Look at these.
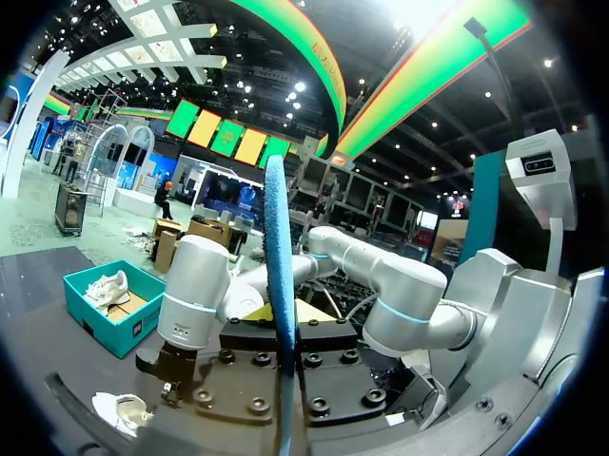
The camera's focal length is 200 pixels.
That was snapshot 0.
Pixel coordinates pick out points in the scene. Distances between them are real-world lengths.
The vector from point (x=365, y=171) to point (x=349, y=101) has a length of 2.7 m.
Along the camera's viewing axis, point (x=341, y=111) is 4.5 m out.
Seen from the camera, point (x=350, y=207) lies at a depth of 2.3 m.
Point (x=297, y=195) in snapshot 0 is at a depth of 2.5 m.
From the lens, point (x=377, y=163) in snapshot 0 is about 6.7 m away.
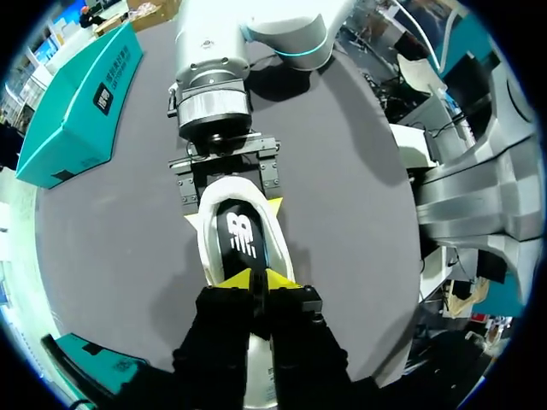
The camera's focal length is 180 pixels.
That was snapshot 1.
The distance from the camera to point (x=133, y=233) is 0.2 m.
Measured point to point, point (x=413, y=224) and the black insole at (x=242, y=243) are 0.4 m apart.
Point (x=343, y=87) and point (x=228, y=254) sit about 0.4 m from each other.
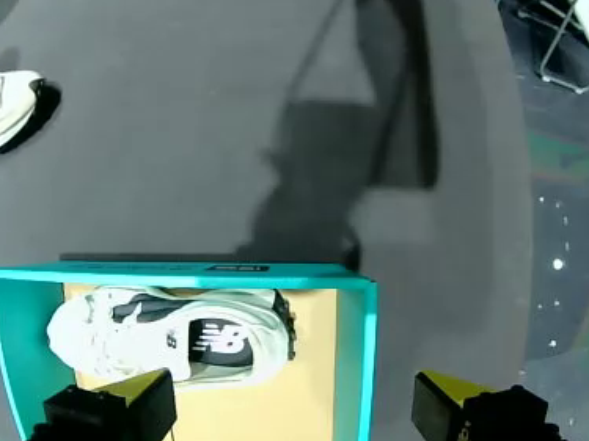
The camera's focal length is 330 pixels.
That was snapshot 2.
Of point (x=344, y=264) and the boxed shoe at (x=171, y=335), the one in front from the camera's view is the boxed shoe at (x=171, y=335).
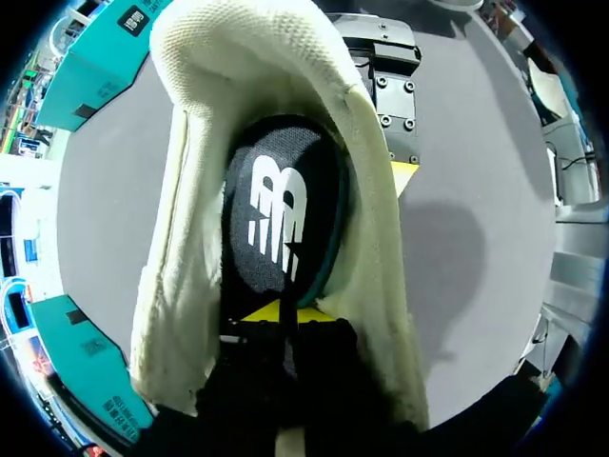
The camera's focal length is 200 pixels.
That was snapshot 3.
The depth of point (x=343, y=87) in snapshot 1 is 0.3 m.
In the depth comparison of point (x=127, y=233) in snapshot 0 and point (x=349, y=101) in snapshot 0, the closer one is point (x=127, y=233) in snapshot 0.
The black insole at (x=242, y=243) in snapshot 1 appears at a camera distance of 0.2 m.
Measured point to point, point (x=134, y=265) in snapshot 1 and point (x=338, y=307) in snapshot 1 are 0.3 m apart.
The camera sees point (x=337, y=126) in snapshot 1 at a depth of 0.3 m.
